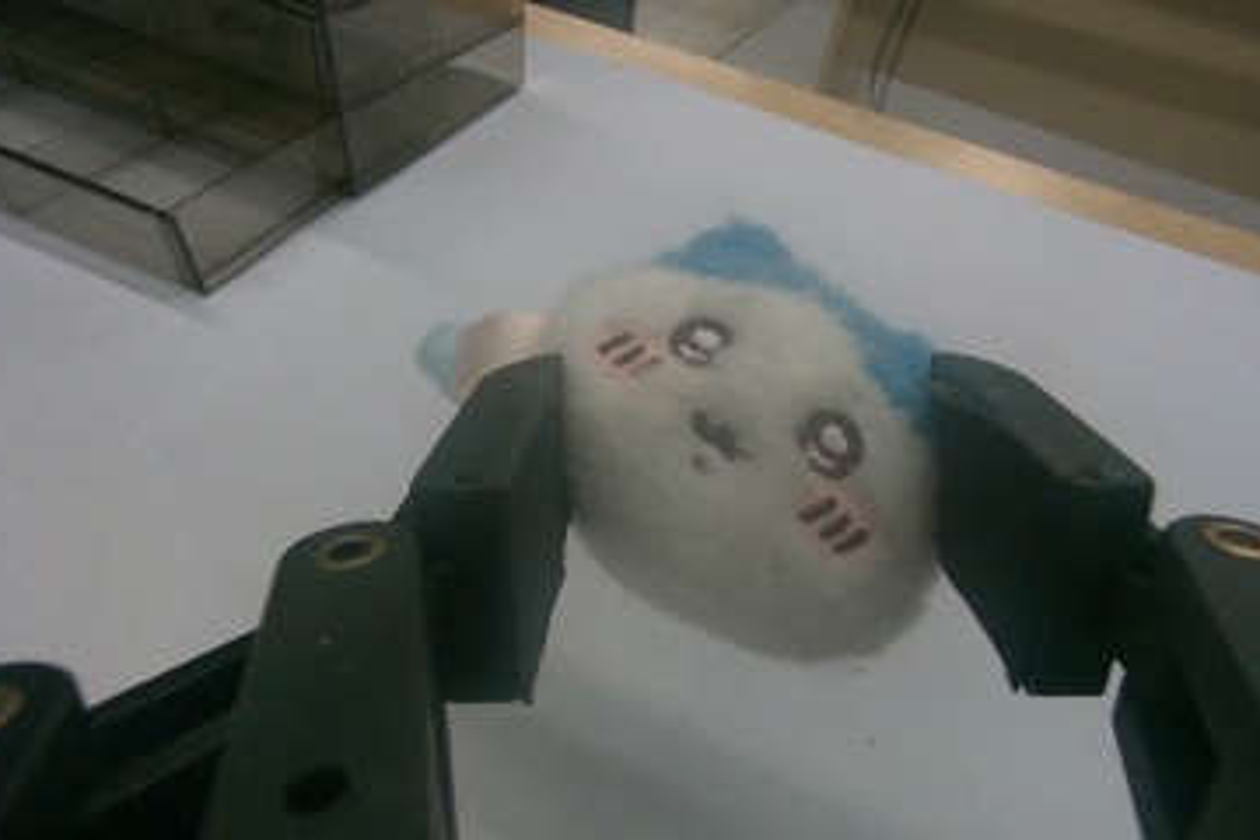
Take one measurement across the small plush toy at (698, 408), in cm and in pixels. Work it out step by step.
Physical size ≈ 6.0 cm
Edges: (558, 308), (934, 576)
Size in the image = sqrt((934 - 558)^2 + (576 - 308)^2) = 462 px
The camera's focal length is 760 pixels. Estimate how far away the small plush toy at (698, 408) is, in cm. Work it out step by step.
Depth = focal length * physical size / size in the image = 760 * 6.0 / 462 = 9.9 cm
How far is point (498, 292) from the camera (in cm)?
27.4
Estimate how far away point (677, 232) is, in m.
0.320
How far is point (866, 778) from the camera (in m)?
0.175
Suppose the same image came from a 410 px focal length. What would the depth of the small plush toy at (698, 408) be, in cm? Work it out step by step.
Depth = focal length * physical size / size in the image = 410 * 6.0 / 462 = 5.3 cm
